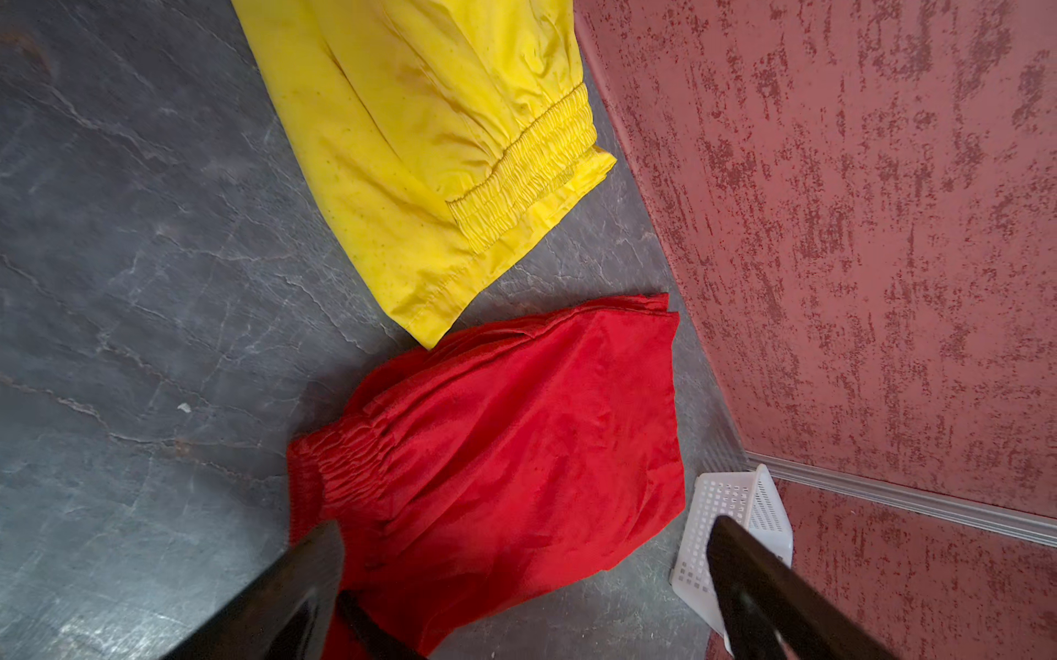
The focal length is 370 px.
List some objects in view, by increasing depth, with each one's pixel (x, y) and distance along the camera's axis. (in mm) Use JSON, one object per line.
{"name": "yellow shorts", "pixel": [439, 142], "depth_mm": 256}
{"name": "white plastic basket", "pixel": [752, 499], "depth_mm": 571}

